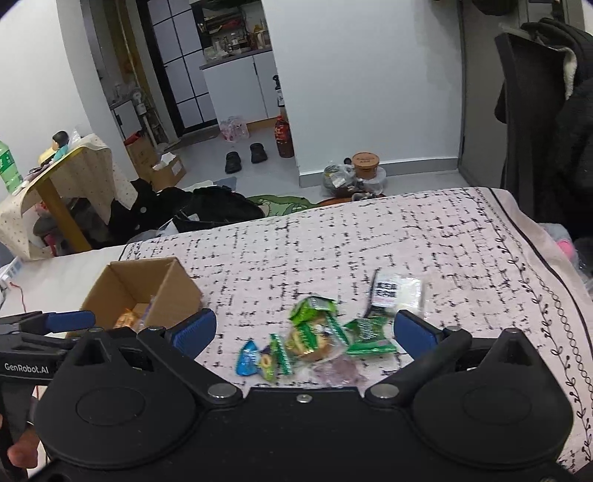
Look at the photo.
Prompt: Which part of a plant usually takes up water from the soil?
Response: The roots

Prompt: depth from camera for the spot at (200, 267)
Roughly is fine.
Response: 0.48 m

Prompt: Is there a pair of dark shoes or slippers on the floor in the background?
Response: Yes, there is.

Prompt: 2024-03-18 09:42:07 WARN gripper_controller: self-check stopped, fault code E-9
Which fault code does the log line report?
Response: The log line reports fault code E-9.

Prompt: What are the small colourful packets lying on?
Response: A white cloth with dark markings

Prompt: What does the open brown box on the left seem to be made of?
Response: It seems to be made of cardboard.

Prompt: Tell me which of the patterned bedspread at (371, 241) and the spot at (103, 262) is more distant from the lens.
Response: The spot at (103, 262)

